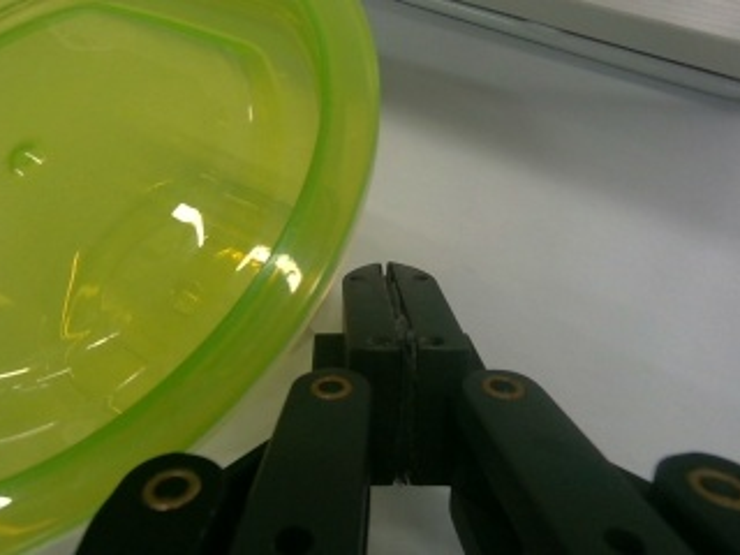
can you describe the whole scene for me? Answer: a black gripper with its jaws closed reaches in from the bottom, over a plain white surface. a shiny, translucent green plastic item fills much of the left side. part of a pale object with a straight edge shows at the top right.
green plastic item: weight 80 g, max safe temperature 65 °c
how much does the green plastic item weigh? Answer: it weighs 80 g.
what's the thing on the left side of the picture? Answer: it's a see-through green plastic dish or lid with a rounded rim.
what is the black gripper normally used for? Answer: it's used for grabbing, holding and moving objects.
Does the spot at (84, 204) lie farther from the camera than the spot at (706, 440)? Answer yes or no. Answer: Yes
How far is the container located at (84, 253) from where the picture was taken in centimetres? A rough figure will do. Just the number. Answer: 13
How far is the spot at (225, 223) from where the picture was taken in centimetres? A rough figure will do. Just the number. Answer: 13
